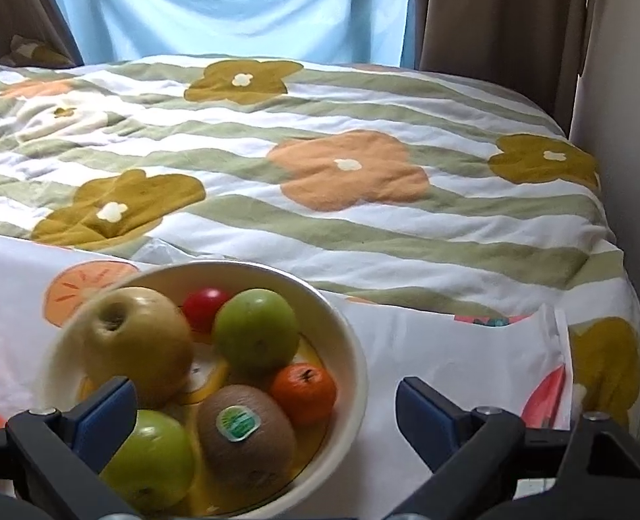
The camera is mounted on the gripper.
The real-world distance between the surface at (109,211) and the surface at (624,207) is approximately 1.05 metres.
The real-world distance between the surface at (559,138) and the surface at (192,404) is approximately 0.97 metres.
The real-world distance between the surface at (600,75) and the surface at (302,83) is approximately 0.77 metres.
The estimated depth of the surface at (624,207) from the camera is 0.95 metres.
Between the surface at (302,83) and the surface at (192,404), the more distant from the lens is the surface at (302,83).
